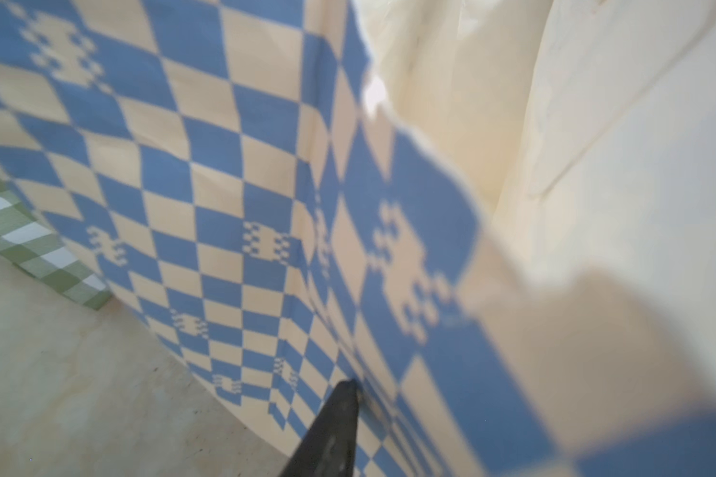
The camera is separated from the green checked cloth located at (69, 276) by 270 millimeters.
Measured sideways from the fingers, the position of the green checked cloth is 283 millimeters left.
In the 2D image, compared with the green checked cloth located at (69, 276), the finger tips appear lower.
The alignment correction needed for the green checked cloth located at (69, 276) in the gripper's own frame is 283 millimeters left and 82 millimeters down.
